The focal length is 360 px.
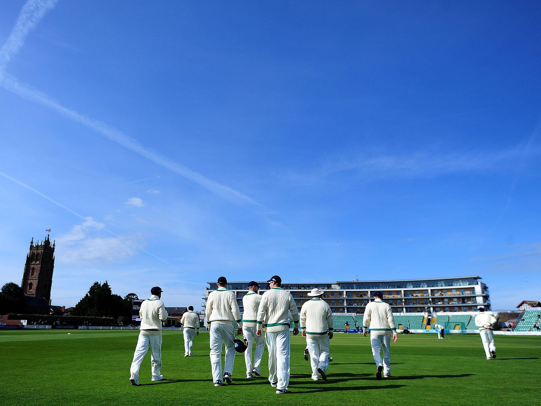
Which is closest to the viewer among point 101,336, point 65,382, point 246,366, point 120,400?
point 120,400

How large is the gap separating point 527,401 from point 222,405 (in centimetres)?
530

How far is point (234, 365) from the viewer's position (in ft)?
41.1

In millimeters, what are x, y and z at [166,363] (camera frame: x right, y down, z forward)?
(-3740, 5801, 12921)

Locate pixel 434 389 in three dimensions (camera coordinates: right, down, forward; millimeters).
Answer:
(3451, 3958, 7578)

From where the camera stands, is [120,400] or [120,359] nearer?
[120,400]

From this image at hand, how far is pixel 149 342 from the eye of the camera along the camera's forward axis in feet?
29.3

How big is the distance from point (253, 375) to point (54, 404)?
16.8 ft

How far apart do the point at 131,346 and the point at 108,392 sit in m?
15.4

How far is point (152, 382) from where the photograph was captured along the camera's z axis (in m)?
8.55

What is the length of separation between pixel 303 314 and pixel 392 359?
6.65 m

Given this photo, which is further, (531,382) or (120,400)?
(531,382)

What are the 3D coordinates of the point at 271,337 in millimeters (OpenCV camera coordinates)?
(14, 3083, 8184)

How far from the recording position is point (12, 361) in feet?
39.9

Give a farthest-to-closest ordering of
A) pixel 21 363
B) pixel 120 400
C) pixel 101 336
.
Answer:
pixel 101 336 > pixel 21 363 > pixel 120 400

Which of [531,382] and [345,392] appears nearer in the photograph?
[345,392]

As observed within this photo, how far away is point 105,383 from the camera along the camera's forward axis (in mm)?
8099

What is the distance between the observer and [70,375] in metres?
9.20

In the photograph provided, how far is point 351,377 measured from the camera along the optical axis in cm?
945

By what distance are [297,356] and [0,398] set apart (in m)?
11.3

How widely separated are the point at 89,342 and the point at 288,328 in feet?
70.8

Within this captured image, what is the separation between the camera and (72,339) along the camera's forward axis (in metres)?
27.5

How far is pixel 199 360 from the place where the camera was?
13.8 m
